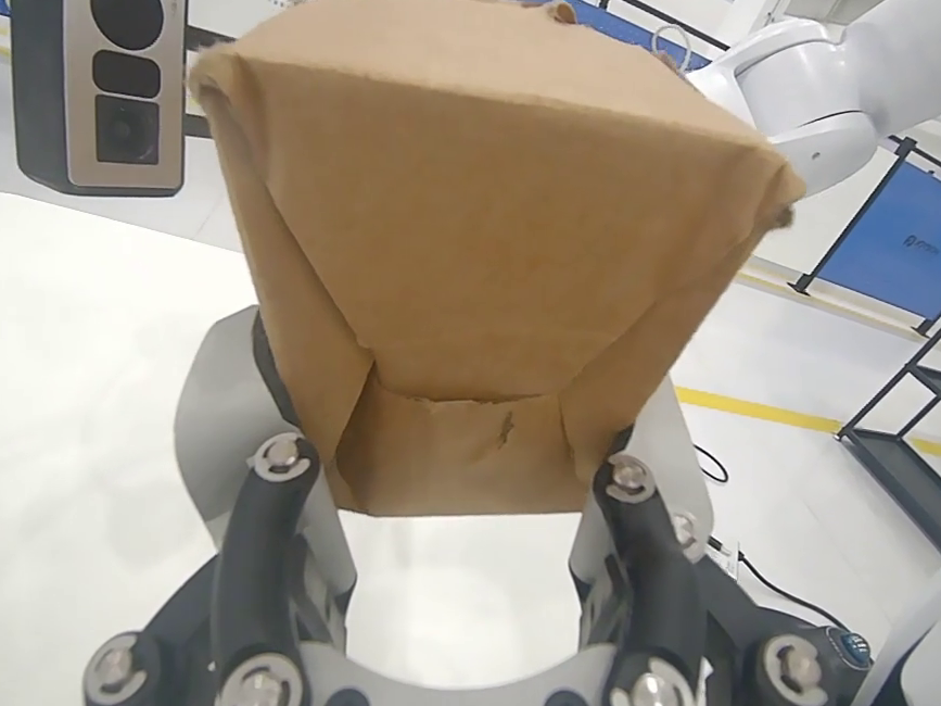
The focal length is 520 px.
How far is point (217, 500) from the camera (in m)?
0.09
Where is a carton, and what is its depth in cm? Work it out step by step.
Position in the image: (471, 236)
Edges: (193, 67), (652, 390)
Apparent size = √((652 − 193)² + (390 − 67)²) = 561 px
True size ≈ 8.7 cm
Depth = focal length × true size / apparent size = 520 × 8.7 / 561 = 8.1 cm
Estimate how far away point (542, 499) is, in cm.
11.7
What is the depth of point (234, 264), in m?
0.51
